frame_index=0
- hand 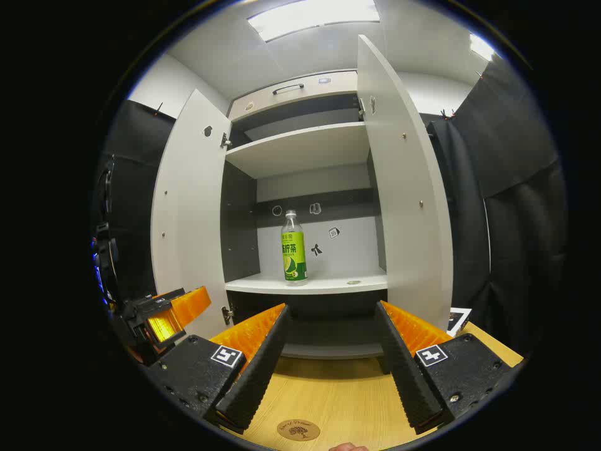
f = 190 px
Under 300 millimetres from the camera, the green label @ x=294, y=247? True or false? False
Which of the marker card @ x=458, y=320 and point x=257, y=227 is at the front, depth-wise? The marker card @ x=458, y=320
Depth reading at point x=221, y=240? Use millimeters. 572 millimetres
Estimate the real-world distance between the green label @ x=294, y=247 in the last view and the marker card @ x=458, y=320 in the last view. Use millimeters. 556 millimetres
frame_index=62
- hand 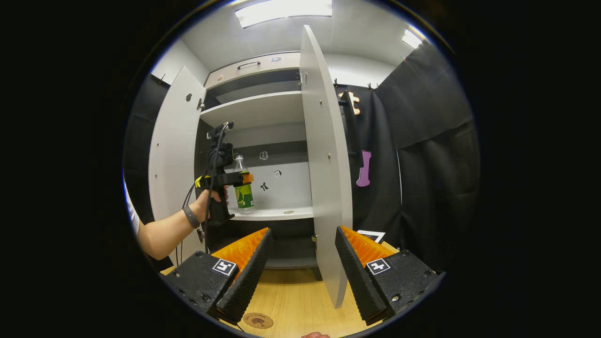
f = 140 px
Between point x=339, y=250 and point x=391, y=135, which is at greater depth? Point x=391, y=135
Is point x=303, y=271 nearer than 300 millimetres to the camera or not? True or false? False
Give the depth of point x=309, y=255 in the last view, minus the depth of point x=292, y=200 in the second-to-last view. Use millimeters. -335 millimetres
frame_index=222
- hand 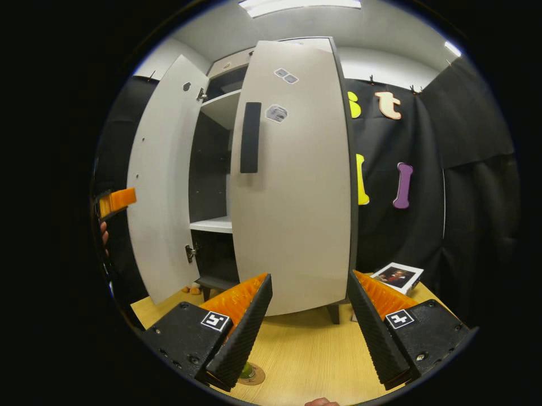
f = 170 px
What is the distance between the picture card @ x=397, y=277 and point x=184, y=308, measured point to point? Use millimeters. 529 millimetres
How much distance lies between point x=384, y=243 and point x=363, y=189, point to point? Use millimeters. 356 millimetres
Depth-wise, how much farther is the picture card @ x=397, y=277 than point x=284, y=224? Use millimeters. 54 millimetres
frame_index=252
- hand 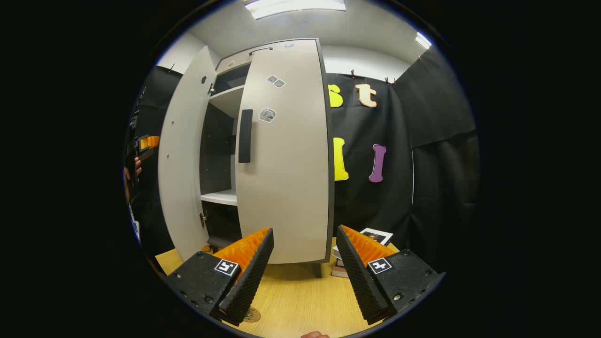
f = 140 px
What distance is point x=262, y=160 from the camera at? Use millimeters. 302 millimetres
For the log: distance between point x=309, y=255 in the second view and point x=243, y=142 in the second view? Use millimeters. 718 millimetres
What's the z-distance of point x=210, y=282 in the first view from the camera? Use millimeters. 476 millimetres
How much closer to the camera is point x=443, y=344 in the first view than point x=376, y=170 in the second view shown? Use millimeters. 881 millimetres
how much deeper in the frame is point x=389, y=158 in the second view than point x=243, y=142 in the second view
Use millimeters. 197 millimetres
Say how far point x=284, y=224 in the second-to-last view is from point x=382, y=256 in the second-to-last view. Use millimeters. 773 millimetres
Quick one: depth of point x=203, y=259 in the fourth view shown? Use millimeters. 63 millimetres
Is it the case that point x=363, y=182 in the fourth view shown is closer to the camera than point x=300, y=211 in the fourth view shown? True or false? False
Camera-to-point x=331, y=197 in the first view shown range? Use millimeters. 750 millimetres
